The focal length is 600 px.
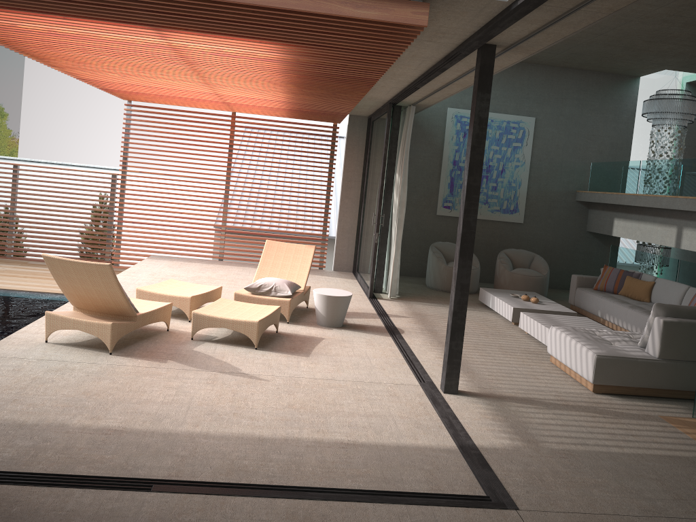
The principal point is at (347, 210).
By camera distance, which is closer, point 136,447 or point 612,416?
point 136,447

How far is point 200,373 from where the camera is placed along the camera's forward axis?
5045 mm

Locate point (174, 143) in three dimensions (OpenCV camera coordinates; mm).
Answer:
(-3202, -1245, 11073)

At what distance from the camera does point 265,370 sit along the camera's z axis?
530cm

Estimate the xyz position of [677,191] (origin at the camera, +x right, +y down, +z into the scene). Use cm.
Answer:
(494, -29, 900)

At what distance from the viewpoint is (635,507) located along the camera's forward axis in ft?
11.4

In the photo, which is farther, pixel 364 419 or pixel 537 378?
pixel 537 378

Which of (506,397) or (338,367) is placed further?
(338,367)

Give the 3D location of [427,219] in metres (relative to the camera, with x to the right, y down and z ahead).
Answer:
(1.53, 0.18, 11.52)

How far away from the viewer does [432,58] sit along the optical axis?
18.8ft

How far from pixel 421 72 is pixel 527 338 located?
3501mm

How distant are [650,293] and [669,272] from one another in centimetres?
151

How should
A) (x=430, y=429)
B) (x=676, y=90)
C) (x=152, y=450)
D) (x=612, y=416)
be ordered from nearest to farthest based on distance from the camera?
(x=152, y=450), (x=430, y=429), (x=612, y=416), (x=676, y=90)

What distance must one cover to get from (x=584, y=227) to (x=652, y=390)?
263 inches

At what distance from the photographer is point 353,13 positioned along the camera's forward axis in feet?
12.6

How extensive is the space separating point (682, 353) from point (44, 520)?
206 inches

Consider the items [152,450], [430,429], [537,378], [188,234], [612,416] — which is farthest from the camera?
[188,234]

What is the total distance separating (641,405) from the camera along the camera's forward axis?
209 inches

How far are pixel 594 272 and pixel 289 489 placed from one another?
1005 centimetres

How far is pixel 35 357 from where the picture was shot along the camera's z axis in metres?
5.02

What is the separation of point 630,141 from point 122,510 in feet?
37.5

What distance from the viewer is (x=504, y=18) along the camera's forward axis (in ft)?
13.2

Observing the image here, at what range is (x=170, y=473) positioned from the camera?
3.37m
